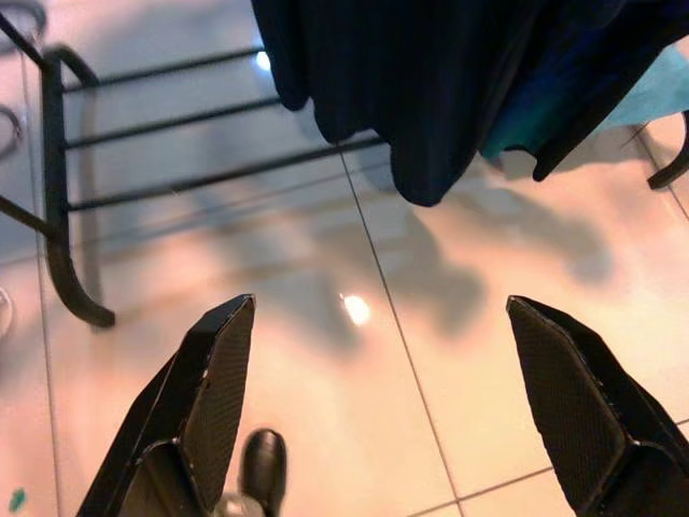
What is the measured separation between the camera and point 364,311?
2.447 ft

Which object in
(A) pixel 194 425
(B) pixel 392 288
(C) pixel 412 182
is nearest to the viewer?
(A) pixel 194 425

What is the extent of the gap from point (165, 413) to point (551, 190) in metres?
0.913

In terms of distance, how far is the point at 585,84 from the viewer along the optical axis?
19.04 inches

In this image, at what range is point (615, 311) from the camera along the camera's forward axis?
782mm

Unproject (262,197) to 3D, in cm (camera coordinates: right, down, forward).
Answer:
(-15.0, -9.9, 80.5)

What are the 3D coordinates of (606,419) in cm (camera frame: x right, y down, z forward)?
(4.3, 2.8, 7.2)

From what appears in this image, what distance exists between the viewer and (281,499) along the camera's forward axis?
0.644 metres

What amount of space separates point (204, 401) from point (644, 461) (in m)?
0.071

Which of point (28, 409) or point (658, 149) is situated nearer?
point (28, 409)

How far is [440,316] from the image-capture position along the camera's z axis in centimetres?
75.1

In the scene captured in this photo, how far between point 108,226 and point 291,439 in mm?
485

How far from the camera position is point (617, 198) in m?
0.855

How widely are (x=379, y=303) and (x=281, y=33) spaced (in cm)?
44.8

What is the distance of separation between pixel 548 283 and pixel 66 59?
3.190 ft

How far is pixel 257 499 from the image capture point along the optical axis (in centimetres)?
61.8

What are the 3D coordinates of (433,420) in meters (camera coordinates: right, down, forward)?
(0.143, 0.269, 0.693)

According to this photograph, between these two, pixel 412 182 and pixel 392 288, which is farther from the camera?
pixel 392 288

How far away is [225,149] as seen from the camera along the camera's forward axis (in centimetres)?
82.1

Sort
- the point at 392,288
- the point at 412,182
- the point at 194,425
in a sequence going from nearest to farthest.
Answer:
the point at 194,425, the point at 412,182, the point at 392,288

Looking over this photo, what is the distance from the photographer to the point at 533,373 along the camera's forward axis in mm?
100

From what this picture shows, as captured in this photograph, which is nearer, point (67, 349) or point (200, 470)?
point (200, 470)

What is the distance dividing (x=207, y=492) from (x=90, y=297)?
2.522 ft
